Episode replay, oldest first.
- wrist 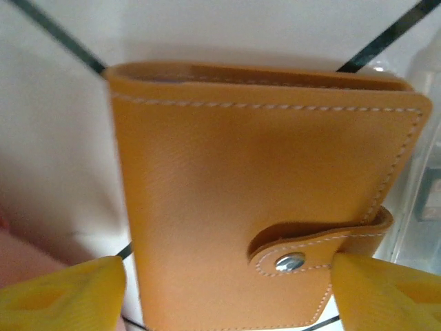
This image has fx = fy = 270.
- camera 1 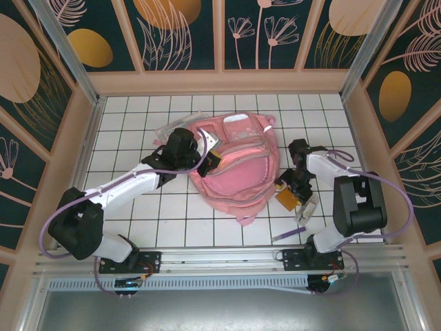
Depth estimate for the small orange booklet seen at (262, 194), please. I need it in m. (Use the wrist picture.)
Somewhere near 0.073 m.

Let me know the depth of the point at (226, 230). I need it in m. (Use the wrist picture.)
Depth: 0.079 m.

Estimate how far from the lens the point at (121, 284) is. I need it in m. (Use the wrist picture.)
Maybe 0.091 m.

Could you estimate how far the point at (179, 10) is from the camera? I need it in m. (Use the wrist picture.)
Looks like 0.063 m.

